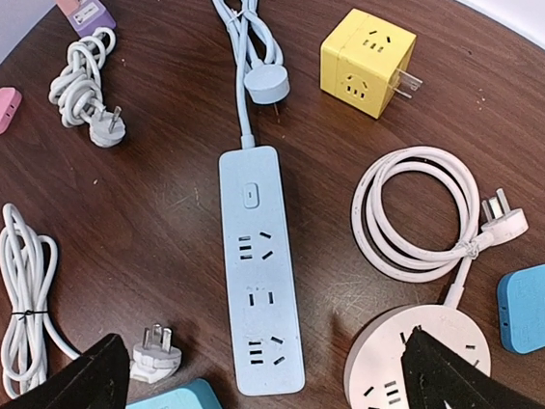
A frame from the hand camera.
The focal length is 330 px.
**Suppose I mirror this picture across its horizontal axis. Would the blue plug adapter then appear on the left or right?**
right

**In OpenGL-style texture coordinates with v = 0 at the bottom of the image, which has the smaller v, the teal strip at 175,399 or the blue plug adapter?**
the teal strip

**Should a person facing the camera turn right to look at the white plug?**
yes

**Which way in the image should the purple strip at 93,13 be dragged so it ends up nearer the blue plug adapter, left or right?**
right

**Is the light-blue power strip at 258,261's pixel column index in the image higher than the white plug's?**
yes

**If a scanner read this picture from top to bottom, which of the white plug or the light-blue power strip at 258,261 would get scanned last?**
the white plug

